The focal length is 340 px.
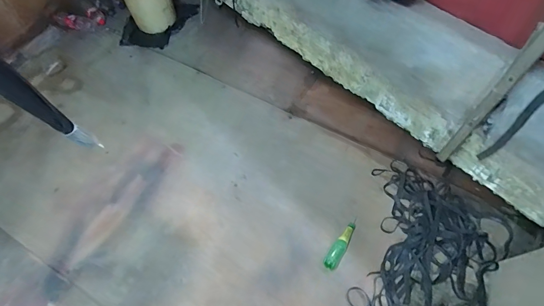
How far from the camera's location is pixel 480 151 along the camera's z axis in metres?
1.148

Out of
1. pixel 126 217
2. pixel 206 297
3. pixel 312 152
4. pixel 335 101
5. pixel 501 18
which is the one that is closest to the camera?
pixel 501 18

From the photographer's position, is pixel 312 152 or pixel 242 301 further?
pixel 312 152

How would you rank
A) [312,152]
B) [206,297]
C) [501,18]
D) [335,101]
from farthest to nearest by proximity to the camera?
[335,101]
[312,152]
[206,297]
[501,18]

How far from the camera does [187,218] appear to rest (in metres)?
1.559

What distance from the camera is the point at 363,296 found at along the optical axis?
4.434 ft

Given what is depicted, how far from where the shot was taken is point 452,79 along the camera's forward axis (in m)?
1.093

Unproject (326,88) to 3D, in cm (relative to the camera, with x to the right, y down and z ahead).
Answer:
(31.6, -37.4, 195.8)

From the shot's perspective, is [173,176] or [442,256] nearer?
[442,256]

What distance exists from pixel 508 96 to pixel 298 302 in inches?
40.69

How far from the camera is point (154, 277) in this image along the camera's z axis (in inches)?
54.12

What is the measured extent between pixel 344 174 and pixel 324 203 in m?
0.182

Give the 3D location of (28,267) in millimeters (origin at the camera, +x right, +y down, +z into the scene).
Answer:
(-1010, 476, 1410)

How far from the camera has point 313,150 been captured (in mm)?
1713

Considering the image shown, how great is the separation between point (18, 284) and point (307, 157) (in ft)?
4.414

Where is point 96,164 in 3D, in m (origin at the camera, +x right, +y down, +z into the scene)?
(-0.819, 0.052, 1.585)

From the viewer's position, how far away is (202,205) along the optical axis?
1575 mm

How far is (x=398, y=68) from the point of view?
4.064ft

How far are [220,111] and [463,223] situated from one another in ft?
4.190

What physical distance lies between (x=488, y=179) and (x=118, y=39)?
2.051m

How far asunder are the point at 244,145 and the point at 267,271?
2.035 ft

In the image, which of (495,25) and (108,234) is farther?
(108,234)

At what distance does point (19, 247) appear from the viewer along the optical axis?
142.5cm
